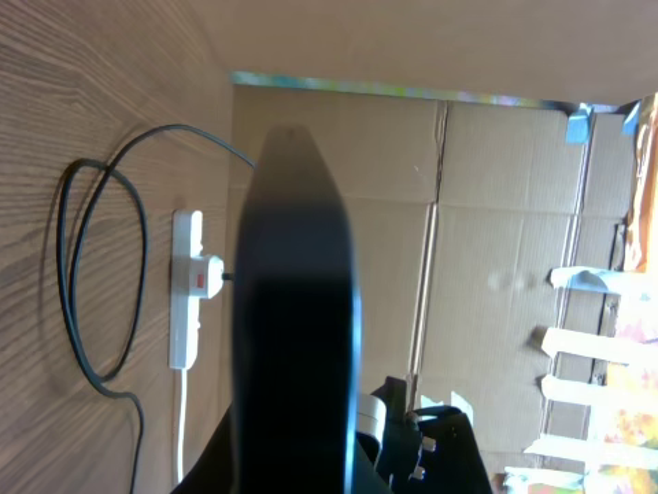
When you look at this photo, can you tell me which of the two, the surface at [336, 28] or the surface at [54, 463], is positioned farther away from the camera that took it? surface at [336, 28]
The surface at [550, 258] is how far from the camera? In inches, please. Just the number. 39.5
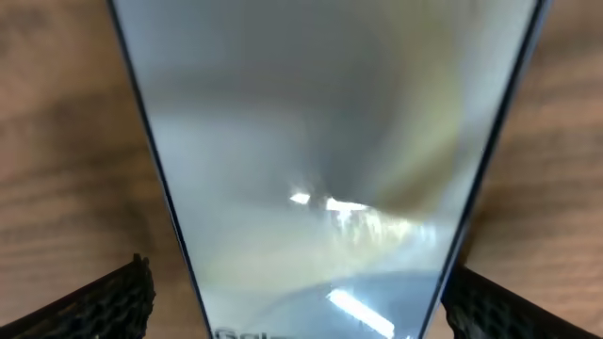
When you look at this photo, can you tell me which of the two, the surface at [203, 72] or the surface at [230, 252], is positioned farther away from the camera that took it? surface at [230, 252]
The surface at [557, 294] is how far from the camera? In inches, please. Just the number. 3.8
